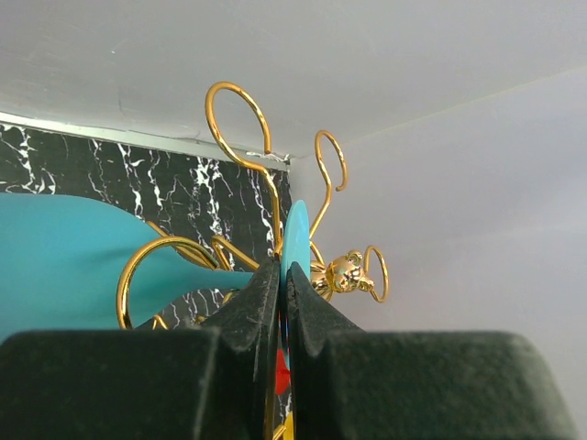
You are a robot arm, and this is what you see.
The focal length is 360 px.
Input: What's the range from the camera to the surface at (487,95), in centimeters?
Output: 63.2
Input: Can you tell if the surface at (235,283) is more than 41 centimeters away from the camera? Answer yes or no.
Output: no
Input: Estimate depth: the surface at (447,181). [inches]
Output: 26.0
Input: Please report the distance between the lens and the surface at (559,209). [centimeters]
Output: 56.0
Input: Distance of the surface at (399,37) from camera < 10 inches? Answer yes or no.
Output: no
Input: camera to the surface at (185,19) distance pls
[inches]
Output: 12.9
